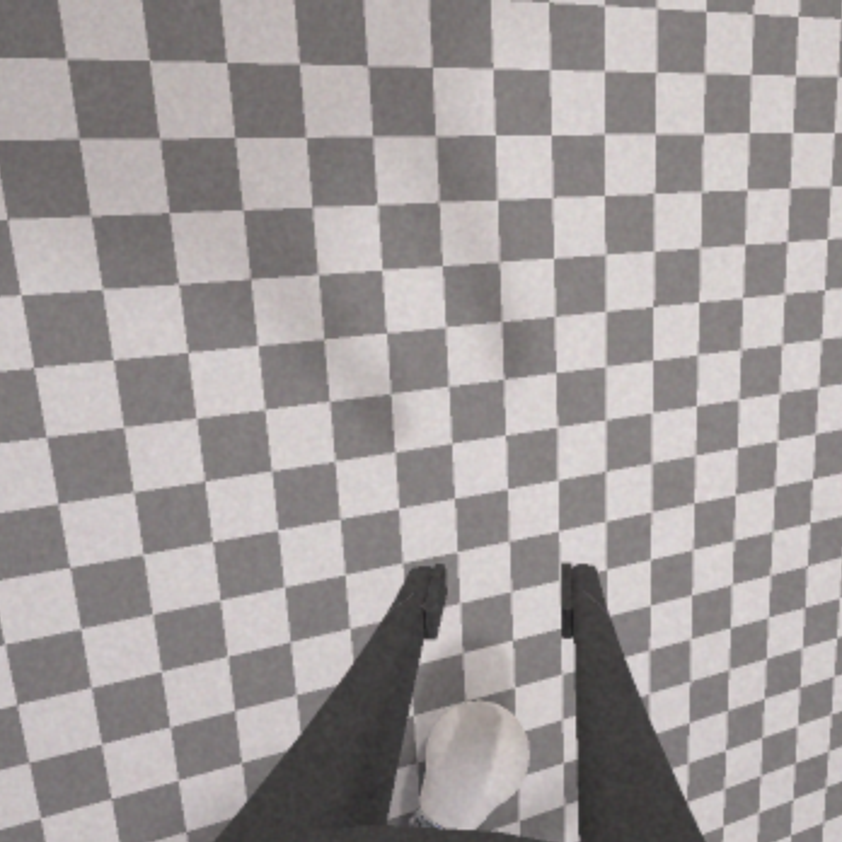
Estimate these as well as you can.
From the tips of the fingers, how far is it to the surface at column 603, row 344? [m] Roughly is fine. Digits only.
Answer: 0.05
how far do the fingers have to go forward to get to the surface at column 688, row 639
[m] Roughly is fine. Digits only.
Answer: 0.05
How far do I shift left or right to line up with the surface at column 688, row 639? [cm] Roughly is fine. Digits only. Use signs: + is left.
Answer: -4
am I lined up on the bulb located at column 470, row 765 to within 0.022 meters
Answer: no
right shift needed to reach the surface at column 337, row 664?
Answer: no
